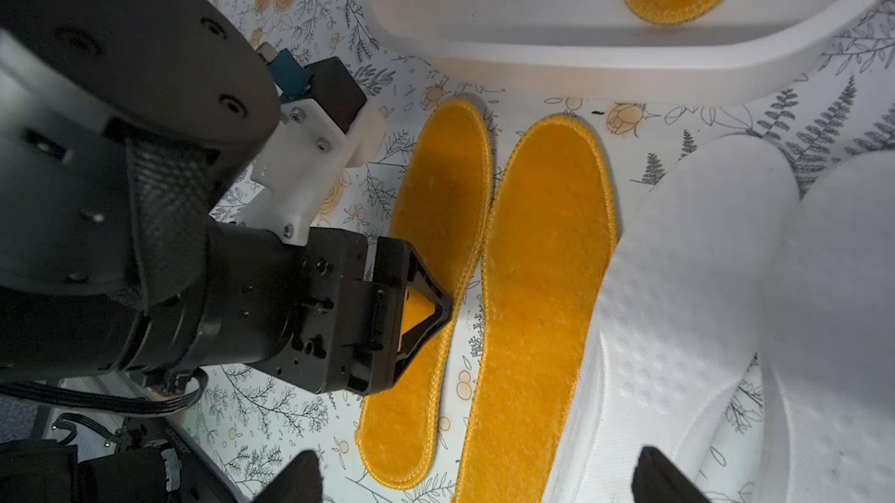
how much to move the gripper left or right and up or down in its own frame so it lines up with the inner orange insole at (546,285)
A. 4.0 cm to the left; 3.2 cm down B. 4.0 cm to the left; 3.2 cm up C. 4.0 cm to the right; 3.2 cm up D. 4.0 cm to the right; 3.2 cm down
D. 4.0 cm to the right; 3.2 cm down
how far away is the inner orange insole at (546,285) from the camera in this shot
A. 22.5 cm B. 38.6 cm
A. 22.5 cm
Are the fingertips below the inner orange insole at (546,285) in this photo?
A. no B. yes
B. yes
